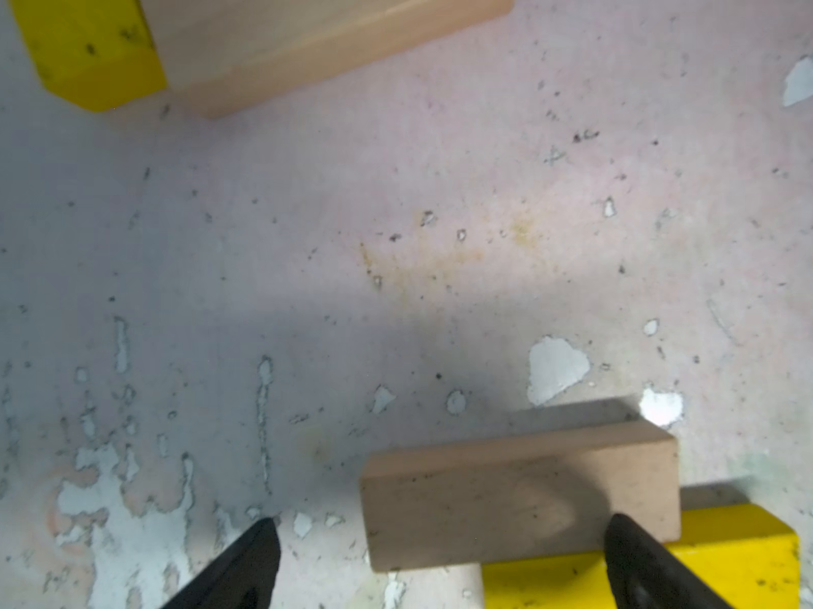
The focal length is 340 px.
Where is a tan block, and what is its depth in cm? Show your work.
Position in the image: (514, 492)
Endpoints: (363, 516), (678, 478)
Size in the image = √((678 − 363)² + (516 − 478)²) = 317 px
Actual size ≈ 8.9 cm
Depth = focal length × actual size / size in the image = 340 × 8.9 / 317 = 9.5 cm
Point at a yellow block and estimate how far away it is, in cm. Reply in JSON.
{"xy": [730, 545], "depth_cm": 9.7}
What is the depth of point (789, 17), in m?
0.091
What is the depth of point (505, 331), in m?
0.102
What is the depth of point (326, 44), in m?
0.082
